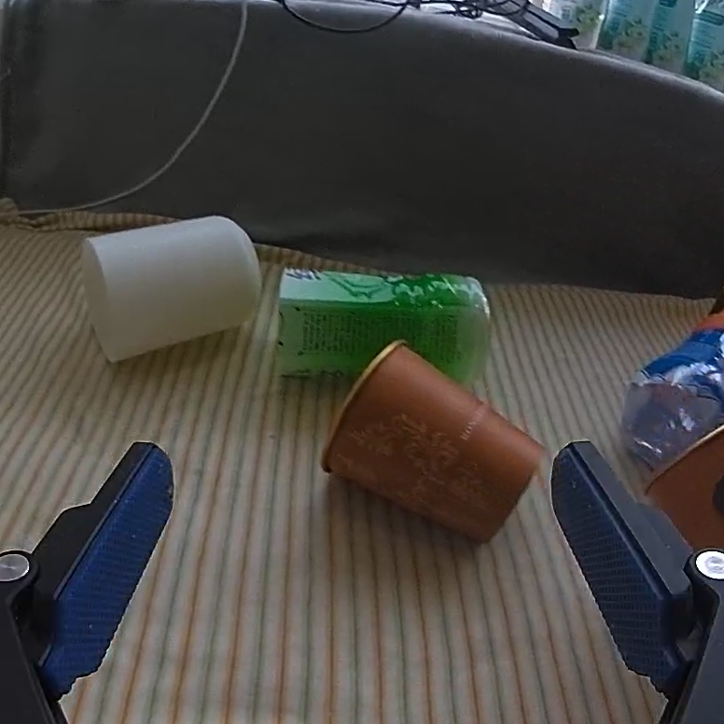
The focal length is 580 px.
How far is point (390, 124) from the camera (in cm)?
45.0
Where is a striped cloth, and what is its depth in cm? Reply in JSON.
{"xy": [319, 675], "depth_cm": 18.1}
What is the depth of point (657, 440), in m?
0.287
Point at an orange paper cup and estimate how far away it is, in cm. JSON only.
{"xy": [412, 438], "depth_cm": 23.1}
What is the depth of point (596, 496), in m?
0.093
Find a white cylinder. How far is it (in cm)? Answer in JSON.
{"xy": [174, 283], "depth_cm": 30.2}
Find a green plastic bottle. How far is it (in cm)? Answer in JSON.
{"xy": [340, 320], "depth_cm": 30.5}
